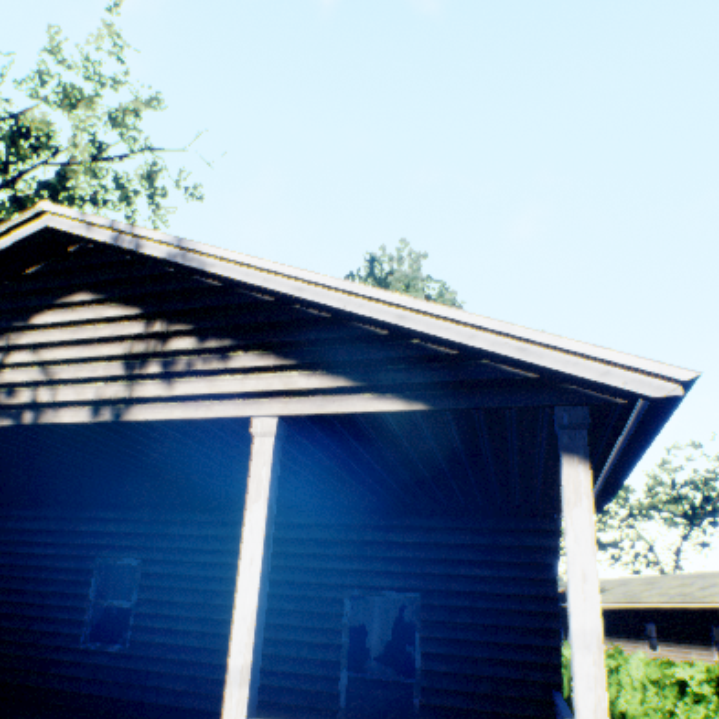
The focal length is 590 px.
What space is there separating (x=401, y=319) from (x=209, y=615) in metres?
7.39

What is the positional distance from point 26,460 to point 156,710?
4.97 metres

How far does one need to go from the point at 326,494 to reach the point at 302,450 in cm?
241

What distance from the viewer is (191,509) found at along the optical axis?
1037cm

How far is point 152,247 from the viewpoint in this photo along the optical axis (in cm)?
557

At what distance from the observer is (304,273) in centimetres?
488

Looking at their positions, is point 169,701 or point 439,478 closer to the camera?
point 439,478

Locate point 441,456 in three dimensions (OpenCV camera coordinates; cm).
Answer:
(83, 102, 601)

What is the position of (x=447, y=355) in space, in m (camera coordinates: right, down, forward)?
(0.71, 0.00, 4.93)

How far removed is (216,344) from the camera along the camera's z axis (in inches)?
219

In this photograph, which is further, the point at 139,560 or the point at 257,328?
the point at 139,560

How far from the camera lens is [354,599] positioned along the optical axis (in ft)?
61.0

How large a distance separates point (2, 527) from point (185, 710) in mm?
5543

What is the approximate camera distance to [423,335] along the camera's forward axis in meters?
4.55

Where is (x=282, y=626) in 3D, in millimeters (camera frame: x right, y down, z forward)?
(-1271, 4394, 9132)

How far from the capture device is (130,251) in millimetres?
5714

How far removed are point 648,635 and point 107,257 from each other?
35.8 meters

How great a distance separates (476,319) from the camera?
4324 millimetres

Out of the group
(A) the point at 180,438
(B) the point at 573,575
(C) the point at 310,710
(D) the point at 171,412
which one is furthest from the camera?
(C) the point at 310,710

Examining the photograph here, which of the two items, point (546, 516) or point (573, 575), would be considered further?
point (546, 516)

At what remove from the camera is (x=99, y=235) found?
583cm

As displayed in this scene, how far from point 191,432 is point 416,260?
38.5 meters

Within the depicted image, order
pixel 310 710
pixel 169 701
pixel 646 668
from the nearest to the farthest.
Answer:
pixel 310 710 → pixel 169 701 → pixel 646 668
